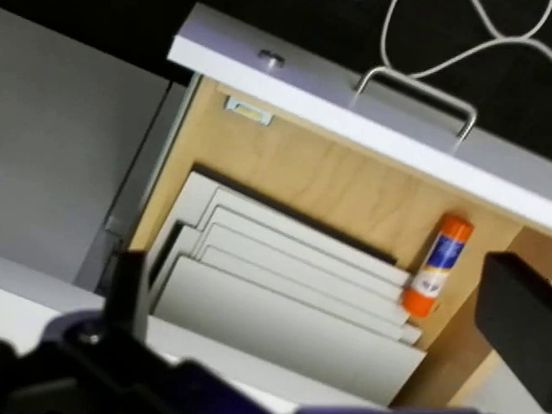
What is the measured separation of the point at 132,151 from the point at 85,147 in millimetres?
78

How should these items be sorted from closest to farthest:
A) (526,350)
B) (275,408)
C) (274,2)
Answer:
(526,350), (275,408), (274,2)

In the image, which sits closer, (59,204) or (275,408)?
(275,408)

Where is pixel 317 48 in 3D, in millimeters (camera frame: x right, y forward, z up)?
(78, 1209, 307)

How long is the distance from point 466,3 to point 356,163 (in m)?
0.72

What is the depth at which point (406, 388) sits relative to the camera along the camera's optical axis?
2.260 ft

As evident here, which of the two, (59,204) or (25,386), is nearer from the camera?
(25,386)

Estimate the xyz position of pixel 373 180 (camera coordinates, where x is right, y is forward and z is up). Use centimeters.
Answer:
(9.1, 60.5, 2.5)

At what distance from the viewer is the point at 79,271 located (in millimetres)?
573

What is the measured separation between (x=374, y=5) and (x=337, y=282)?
2.317 ft

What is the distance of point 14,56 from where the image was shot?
0.94 meters

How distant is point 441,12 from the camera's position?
1184 millimetres

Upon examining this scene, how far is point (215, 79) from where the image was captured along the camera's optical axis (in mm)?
468

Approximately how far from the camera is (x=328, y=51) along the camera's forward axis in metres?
1.21

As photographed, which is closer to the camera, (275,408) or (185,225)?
(275,408)

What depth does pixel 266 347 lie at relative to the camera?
26.36 inches

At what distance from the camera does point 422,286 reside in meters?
0.62

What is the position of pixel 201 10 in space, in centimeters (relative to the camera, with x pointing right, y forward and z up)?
(-6.9, 55.7, 18.0)

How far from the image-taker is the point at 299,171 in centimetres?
60.1

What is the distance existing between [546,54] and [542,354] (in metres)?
1.21

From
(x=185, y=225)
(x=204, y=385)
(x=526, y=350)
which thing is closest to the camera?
(x=204, y=385)

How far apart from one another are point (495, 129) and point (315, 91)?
897 mm

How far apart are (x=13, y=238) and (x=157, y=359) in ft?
1.70
